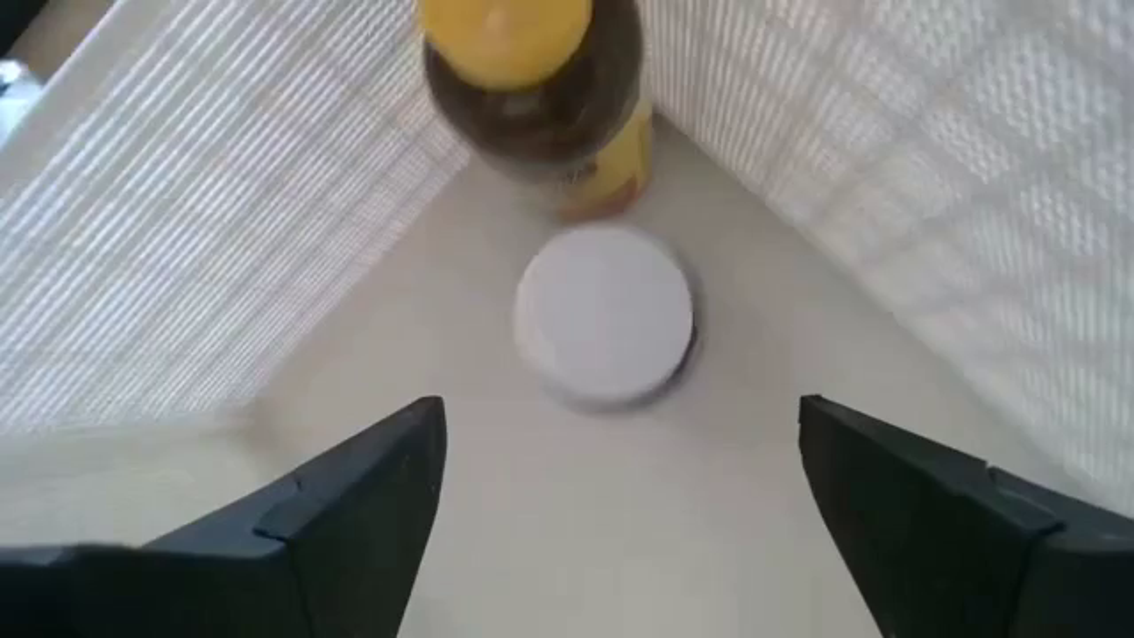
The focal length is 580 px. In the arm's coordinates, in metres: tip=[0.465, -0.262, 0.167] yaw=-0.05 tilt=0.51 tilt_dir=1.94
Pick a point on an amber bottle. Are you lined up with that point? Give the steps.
Amber bottle: at (537, 87)
Going straight down, the gripper lands at: (678, 395)
Offset right in the image ≈ -0.031 m
Offset up in the image ≈ 0.089 m
Image right, in the arm's axes = (cos(yaw), sin(yaw)) = (cos(-0.05), sin(-0.05)) = (0.999, -0.050)
Image up, in the arm's axes = (-sin(yaw), cos(yaw)) = (0.050, 0.999)
Move = offset right · image right + offset up · image up = -0.031 · (0.999, -0.050) + 0.089 · (0.050, 0.999) = (-0.027, 0.090) m
Goal = tip + move = (0.465, -0.262) + (-0.027, 0.090) = (0.438, -0.172) m
Length of the move = √((-0.027)² + 0.090²) = 0.094 m
Lined up (within 0.02 m)? 0.094 ≥ 0.02, so no
